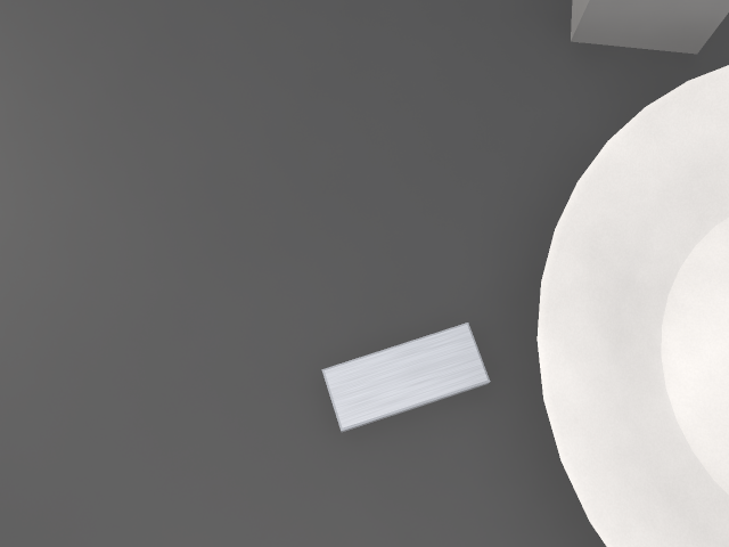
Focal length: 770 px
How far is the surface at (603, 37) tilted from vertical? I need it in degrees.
0

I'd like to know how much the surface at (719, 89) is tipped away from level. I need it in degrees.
27

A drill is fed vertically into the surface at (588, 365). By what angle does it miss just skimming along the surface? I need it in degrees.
63

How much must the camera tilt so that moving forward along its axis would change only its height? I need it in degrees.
16

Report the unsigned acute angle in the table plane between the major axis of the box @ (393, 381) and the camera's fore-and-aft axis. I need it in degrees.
71

